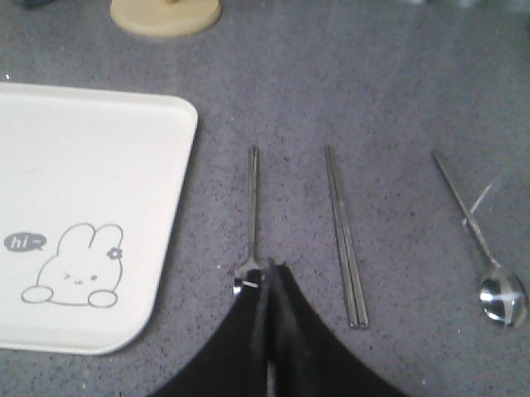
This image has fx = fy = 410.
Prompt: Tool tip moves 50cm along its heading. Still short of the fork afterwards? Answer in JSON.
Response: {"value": false}

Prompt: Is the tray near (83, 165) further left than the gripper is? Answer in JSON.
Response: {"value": true}

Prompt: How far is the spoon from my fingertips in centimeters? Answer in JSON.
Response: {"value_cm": 29.4}

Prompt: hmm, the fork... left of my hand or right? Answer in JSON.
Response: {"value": "left"}

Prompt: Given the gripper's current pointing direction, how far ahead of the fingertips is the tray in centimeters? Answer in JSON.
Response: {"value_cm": 26.3}

